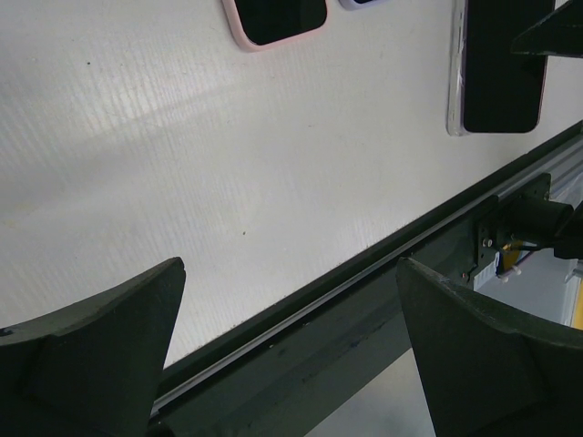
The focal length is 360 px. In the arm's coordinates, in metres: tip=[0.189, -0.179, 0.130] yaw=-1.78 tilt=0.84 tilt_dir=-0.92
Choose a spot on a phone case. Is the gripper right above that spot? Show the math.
Phone case: at (243, 41)
Where the gripper would land: (188, 208)
Gap right in the picture ≈ 0.040 m
Gap up in the picture ≈ 0.106 m
Picture right, in the arm's axes = (cos(yaw), sin(yaw)) = (cos(-1.78), sin(-1.78)) = (-0.208, -0.978)
Picture up, in the arm's axes = (-sin(yaw), cos(yaw)) = (0.978, -0.208)
Move = gap right × picture right + gap up × picture up = 0.040 × (-0.208, -0.978) + 0.106 × (0.978, -0.208) = (0.095, -0.061) m
Goal = tip + move = (0.189, -0.179) + (0.095, -0.061) = (0.284, -0.240) m
Length of the move = √(0.095² + (-0.061)²) = 0.113 m
Lined up (within 0.02 m)? 0.113 ≥ 0.02, so no
